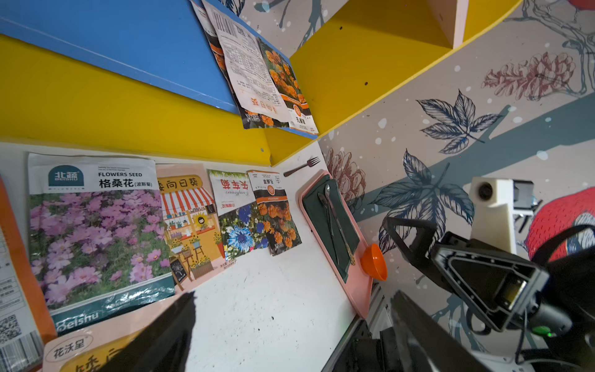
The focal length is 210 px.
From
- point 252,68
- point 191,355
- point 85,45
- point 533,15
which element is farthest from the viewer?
point 533,15

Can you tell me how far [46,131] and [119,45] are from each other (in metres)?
0.14

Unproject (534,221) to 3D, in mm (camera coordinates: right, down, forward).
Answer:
(639, 100, 553)

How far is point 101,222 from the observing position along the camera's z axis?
0.753 ft

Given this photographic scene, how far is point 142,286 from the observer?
0.777ft

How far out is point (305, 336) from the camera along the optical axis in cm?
40.6

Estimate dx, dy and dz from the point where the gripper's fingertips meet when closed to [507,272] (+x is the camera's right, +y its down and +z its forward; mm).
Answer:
(189, 25, 90)

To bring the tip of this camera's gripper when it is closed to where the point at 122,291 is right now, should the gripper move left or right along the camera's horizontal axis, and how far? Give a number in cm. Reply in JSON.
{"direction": "left", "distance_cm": 18.3}

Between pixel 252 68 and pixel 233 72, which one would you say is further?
pixel 252 68

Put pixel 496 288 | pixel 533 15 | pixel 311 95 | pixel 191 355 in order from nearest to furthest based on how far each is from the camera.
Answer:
pixel 496 288, pixel 191 355, pixel 311 95, pixel 533 15

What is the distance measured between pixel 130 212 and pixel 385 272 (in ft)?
2.40

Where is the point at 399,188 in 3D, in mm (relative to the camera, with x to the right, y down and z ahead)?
(376, 23, 739)

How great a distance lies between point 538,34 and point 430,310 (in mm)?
795

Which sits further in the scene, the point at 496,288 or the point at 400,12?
the point at 400,12

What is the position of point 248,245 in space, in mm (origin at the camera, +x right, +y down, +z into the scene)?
(-81, 107, 374)

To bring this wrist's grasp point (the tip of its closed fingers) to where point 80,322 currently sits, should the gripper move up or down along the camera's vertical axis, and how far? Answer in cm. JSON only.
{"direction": "down", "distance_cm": 7.4}

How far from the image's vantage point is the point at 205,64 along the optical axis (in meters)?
0.25

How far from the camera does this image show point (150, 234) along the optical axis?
258mm

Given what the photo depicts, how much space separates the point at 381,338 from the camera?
47.4cm

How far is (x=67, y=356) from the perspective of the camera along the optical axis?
182 mm

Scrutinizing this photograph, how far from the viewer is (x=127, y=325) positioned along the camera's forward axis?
0.22m

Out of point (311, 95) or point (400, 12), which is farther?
point (311, 95)

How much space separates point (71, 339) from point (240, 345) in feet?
0.63

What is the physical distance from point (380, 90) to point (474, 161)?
0.46 metres

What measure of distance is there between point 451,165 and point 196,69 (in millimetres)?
738

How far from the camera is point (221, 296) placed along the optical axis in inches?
12.15

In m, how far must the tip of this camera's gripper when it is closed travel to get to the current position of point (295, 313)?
0.36
